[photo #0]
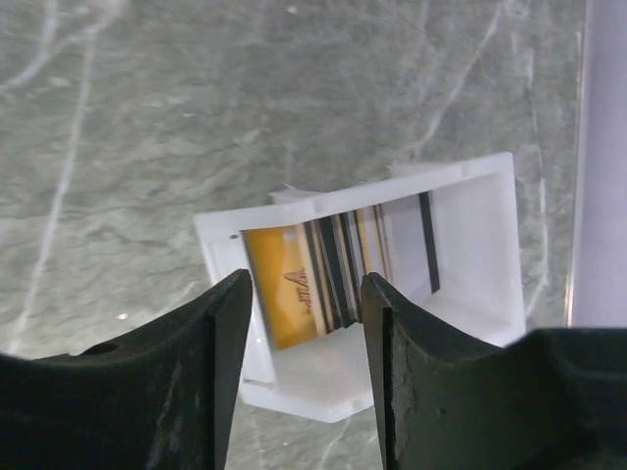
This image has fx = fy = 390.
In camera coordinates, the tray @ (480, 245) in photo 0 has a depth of 25.6 cm.
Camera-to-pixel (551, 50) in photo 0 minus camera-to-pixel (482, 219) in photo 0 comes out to 7.7 cm.
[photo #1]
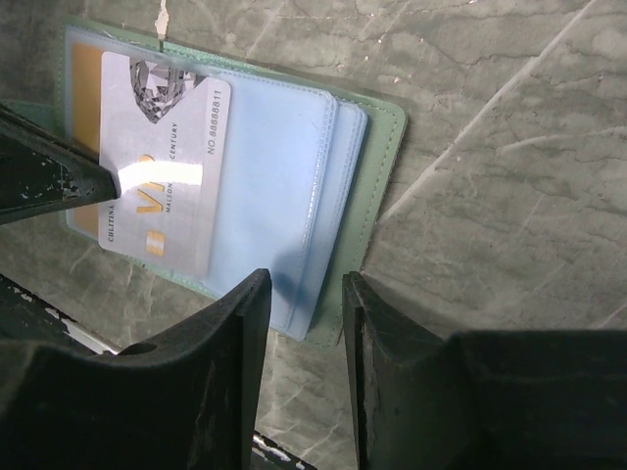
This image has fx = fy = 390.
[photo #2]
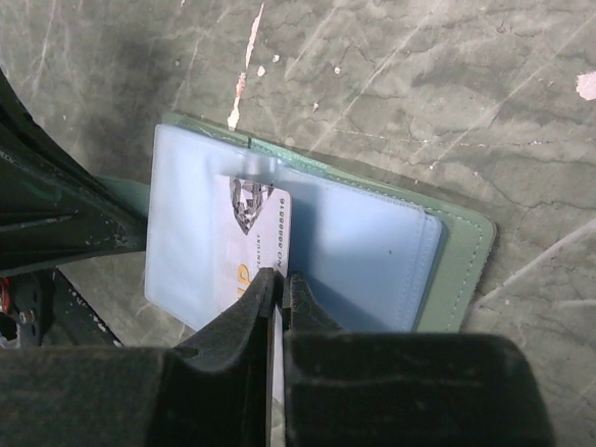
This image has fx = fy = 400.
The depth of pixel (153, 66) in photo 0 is 22.0 cm.
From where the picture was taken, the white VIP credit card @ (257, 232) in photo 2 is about 15.7 cm away.
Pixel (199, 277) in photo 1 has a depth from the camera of 17.3 cm.
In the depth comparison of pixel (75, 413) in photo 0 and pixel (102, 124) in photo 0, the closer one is pixel (75, 413) in photo 0.
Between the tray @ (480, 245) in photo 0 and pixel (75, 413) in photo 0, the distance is 24.9 cm.
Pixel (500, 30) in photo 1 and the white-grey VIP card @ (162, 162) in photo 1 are 13.0 cm apart.
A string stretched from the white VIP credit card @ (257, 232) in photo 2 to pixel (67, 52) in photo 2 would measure 19.5 cm.
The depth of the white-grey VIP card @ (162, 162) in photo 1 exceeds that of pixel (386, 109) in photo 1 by 2.6 cm.
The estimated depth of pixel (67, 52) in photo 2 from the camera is 25.2 cm.
